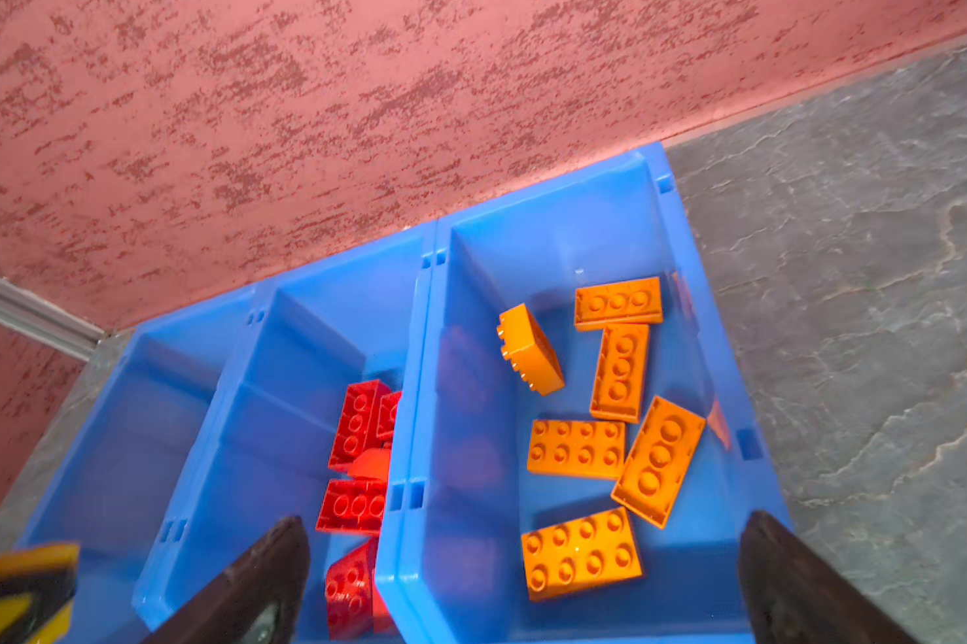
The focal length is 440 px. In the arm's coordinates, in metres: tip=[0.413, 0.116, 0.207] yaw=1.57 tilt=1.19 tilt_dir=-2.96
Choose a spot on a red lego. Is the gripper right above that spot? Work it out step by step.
Red lego: pixel (352, 507)
Spot straight below the gripper: (663, 618)
Error right in the image ≈ -0.198 m
Error up in the image ≈ 0.066 m
Image right, in the arm's axes = (cos(yaw), sin(yaw)) = (cos(1.57), sin(1.57)) = (0.001, 1.000)
Image up, in the arm's axes = (-sin(yaw), cos(yaw)) = (-1.000, 0.001)
Move = error right × image right + error up × image up = -0.198 × (0.001, 1.000) + 0.066 × (-1.000, 0.001) = (-0.066, -0.198) m
Target = tip + move = (0.413, 0.116) + (-0.066, -0.198) = (0.347, -0.082) m
Length of the move = √((-0.066)² + (-0.198)²) = 0.209 m
Lined up (within 0.02 m)? 0.209 ≥ 0.02, so no
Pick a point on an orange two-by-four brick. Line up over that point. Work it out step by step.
Orange two-by-four brick: pixel (580, 554)
Spot straight below the gripper: (663, 618)
Error right in the image ≈ -0.036 m
Error up in the image ≈ 0.028 m
Image right, in the arm's axes = (cos(yaw), sin(yaw)) = (cos(1.57), sin(1.57)) = (0.001, 1.000)
Image up, in the arm's axes = (-sin(yaw), cos(yaw)) = (-1.000, 0.001)
Move = error right × image right + error up × image up = -0.036 × (0.001, 1.000) + 0.028 × (-1.000, 0.001) = (-0.028, -0.036) m
Target = tip + move = (0.413, 0.116) + (-0.028, -0.036) = (0.385, 0.080) m
Length of the move = √((-0.028)² + (-0.036)²) = 0.046 m
Lined up before moving (within 0.02 m)? 0.046 ≥ 0.02, so no
